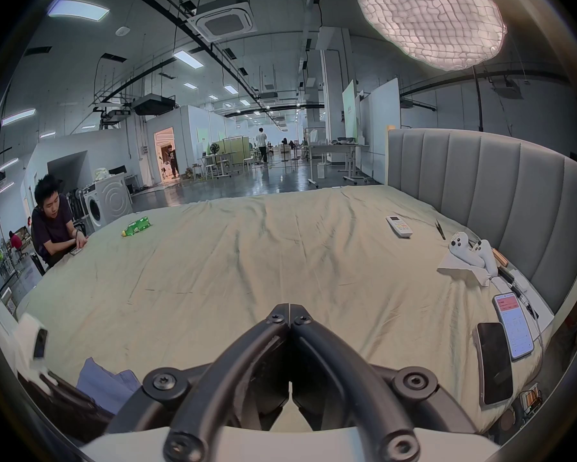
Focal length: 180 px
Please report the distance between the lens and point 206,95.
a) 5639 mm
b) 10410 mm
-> a) 5639 mm
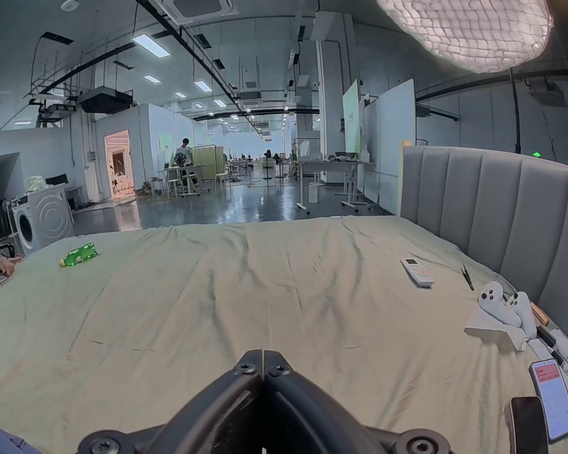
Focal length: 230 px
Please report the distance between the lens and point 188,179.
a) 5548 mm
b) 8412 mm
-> a) 5548 mm
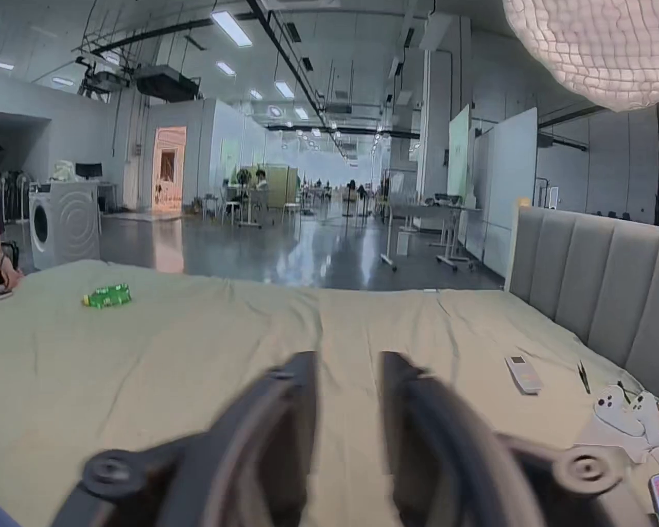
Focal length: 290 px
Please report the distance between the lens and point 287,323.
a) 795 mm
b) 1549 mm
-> a) 795 mm
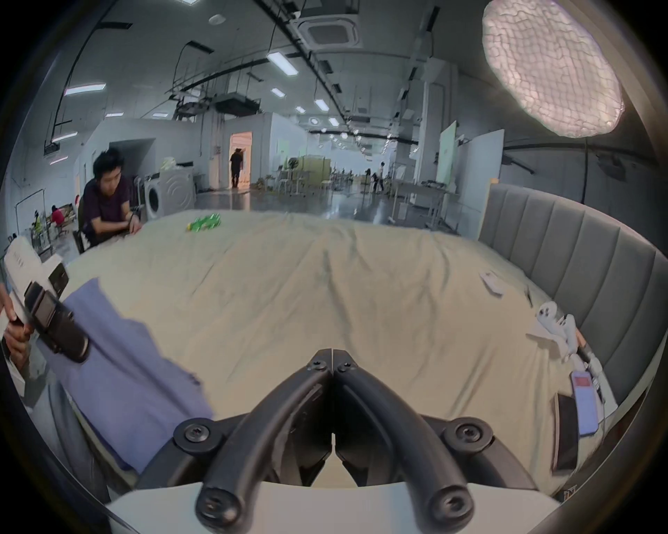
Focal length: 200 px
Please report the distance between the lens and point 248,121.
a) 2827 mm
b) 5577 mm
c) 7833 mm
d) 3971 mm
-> b) 5577 mm
